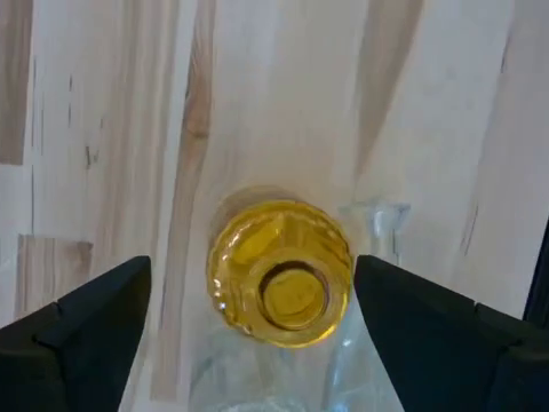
Measure the gap from the fingertips to the amber vase @ <281, 275>. -> 2.8 centimeters
